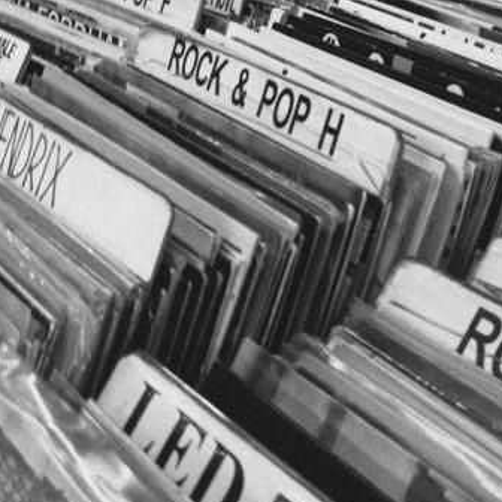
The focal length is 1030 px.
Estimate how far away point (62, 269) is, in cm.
82.2
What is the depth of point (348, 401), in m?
0.763
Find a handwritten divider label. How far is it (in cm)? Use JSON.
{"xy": [274, 105], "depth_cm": 98.5}
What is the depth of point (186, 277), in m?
0.818
